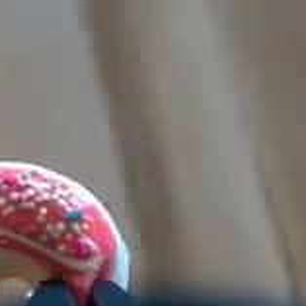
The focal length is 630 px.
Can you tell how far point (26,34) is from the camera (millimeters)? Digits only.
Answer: 230
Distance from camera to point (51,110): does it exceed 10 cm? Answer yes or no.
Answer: Yes
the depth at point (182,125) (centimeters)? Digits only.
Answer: 21.9
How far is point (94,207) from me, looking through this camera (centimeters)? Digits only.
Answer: 11.4
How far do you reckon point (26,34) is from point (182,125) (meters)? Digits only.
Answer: 0.066
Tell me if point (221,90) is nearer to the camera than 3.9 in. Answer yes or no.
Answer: No
